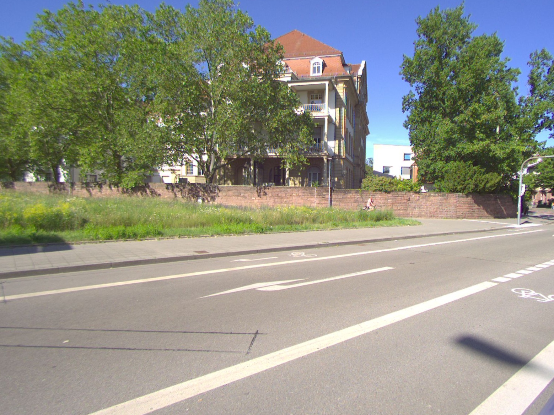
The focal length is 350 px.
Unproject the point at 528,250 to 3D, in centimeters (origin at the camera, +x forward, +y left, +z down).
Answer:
(1142, -844, 140)

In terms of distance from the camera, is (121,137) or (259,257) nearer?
(259,257)

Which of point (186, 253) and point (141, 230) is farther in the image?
point (141, 230)

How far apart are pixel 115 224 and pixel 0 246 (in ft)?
11.8

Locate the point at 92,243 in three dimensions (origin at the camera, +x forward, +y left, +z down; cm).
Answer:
(1050, 533, 99)

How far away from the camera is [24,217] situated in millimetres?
11063

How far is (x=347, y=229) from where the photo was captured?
54.8 feet

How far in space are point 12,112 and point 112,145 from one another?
789cm

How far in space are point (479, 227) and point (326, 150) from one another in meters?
21.1

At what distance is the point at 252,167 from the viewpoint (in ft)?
138

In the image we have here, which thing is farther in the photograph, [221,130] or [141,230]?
[221,130]

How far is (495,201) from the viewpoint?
33041 mm

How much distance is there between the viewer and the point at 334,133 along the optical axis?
42.0 metres

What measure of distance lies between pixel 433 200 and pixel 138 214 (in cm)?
2529

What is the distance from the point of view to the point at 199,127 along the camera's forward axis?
3040cm

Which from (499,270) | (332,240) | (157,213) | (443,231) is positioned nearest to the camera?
(499,270)

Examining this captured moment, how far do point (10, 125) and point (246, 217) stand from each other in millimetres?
34548

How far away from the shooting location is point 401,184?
1170 inches

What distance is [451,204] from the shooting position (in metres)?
30.7

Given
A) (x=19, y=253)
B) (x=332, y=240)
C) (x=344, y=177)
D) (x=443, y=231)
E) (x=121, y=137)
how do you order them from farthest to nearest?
(x=344, y=177) > (x=121, y=137) > (x=443, y=231) > (x=332, y=240) > (x=19, y=253)

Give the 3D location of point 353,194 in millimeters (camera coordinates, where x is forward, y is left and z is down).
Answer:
(29659, -6549, -1059)

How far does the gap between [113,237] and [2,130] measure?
37102mm

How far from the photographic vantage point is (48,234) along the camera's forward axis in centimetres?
1035
